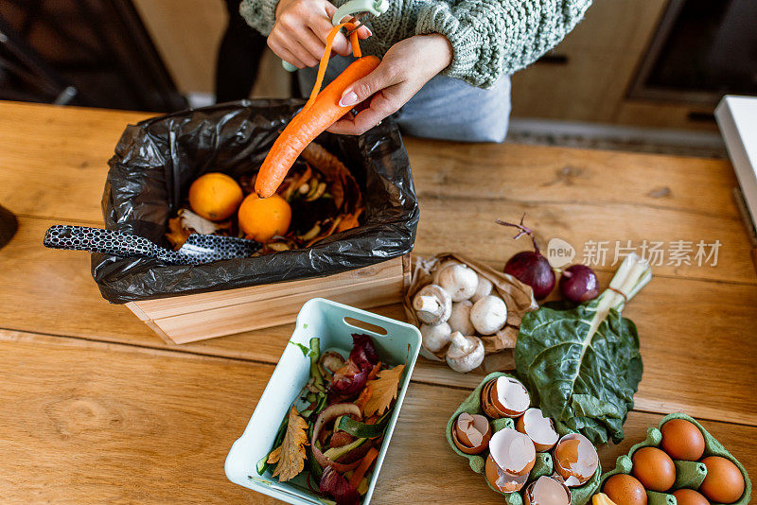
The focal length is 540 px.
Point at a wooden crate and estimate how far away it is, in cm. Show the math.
Position in the image: (268, 304)
Opposite edges: (146, 323), (407, 278)
Apparent span = √((407 - 146)² + (323 - 278)²) = 265 px
Physical span ≈ 30.1 cm
Depth = focal length · physical span / apparent span = 540 · 30.1 / 265 = 61.3 cm
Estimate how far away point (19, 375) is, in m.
0.637
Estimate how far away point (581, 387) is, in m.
0.579
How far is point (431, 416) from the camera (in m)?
0.601
